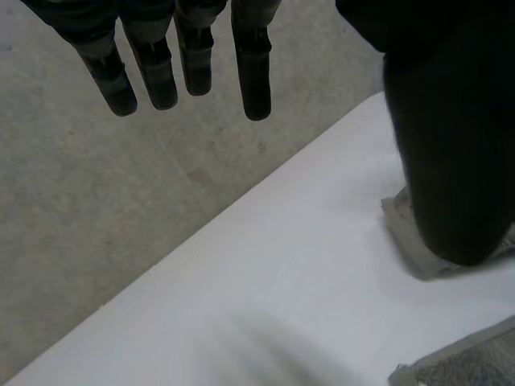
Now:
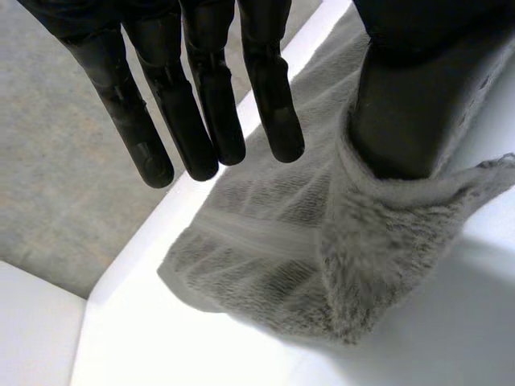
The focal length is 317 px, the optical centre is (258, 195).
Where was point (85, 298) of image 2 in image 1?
out of view
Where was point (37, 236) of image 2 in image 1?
out of view
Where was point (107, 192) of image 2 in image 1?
[39, 296]
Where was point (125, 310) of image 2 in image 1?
out of view
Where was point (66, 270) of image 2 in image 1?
out of view
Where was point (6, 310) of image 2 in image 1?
out of view
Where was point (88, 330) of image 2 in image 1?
out of view
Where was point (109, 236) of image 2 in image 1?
[23, 344]
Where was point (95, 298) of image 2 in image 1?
out of view
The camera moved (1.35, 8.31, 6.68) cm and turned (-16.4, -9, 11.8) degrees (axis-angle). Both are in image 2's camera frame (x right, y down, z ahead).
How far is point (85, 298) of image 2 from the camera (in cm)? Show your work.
Match in image 1: out of view, so can't triangulate
Depth by eye ≈ 63.7 cm
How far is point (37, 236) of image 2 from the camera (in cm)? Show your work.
Match in image 1: out of view, so can't triangulate
Depth by eye ≈ 58.8 cm
